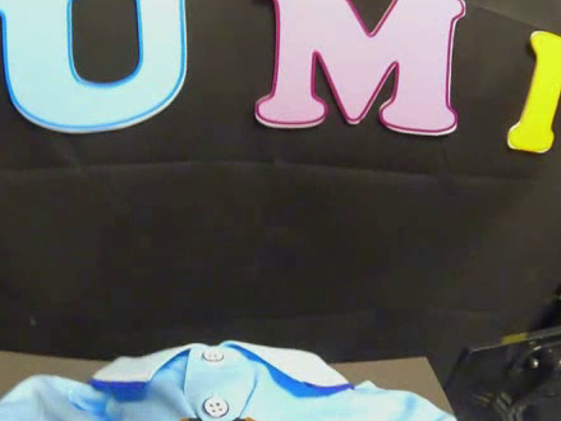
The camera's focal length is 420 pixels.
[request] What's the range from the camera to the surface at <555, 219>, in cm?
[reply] I'd say 83.7 cm.
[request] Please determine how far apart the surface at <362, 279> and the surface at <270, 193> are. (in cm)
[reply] My estimate is 27.2 cm.
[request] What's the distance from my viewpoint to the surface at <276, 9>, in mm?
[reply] It's roughly 566 mm from the lens.
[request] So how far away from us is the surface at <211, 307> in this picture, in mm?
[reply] Its depth is about 748 mm.
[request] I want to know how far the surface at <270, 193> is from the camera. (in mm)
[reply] Estimated at 683 mm.
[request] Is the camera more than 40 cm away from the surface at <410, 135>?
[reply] Yes.
